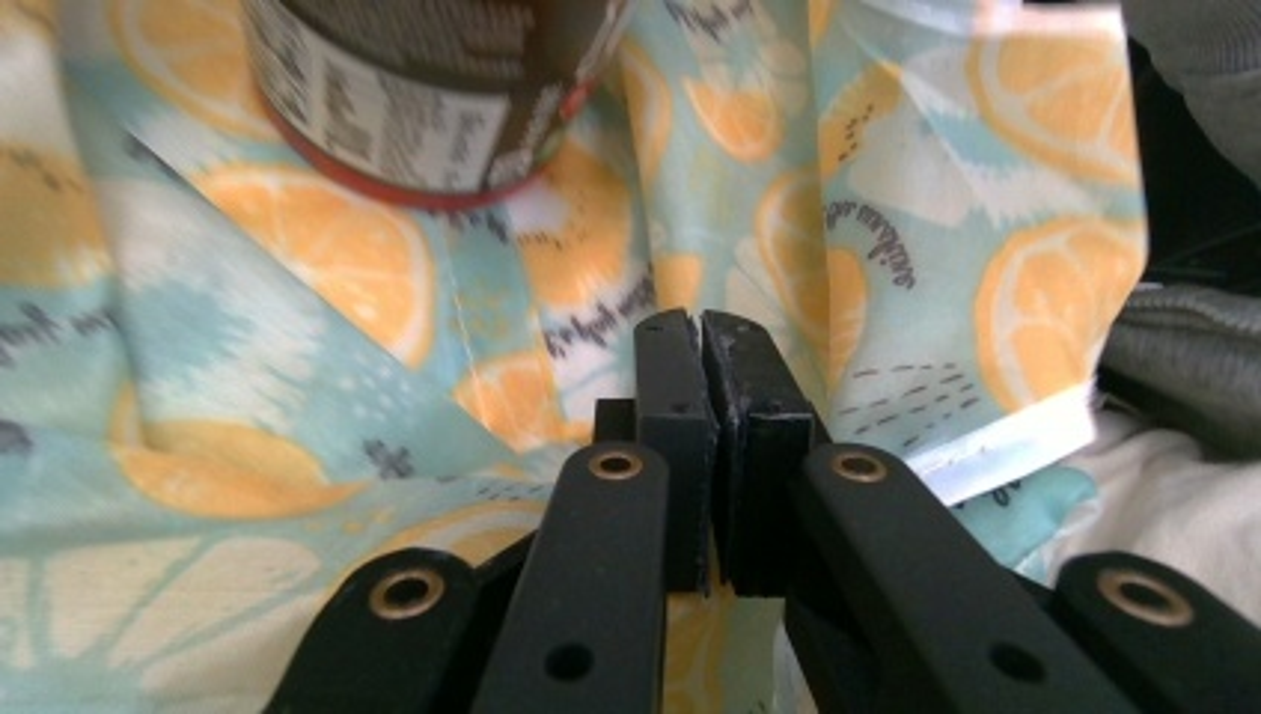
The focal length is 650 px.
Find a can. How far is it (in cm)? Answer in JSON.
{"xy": [426, 93], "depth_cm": 9.9}
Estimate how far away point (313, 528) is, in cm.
10.4
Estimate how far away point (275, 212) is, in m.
0.119
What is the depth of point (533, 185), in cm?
14.0
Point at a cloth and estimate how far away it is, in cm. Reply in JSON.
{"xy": [307, 364], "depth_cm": 11.1}
